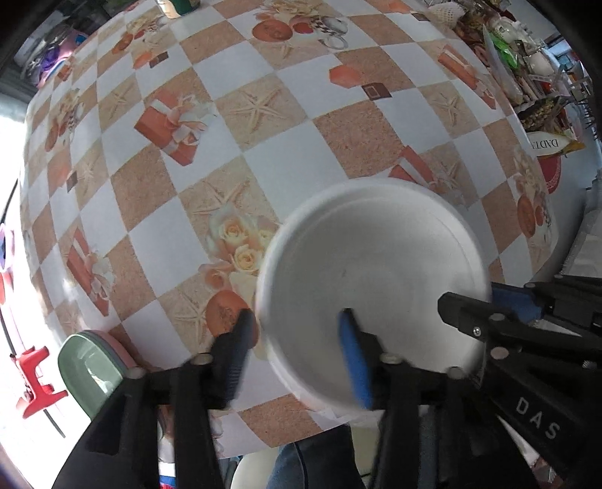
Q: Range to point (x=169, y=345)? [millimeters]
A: 185 millimeters
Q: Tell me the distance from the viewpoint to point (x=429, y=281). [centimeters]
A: 14.5 centimeters
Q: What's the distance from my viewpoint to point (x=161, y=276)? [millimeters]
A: 181 millimeters
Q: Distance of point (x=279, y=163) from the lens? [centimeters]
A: 17.8 centimeters
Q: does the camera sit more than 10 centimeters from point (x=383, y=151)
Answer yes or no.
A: yes
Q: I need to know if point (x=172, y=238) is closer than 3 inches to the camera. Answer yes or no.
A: no
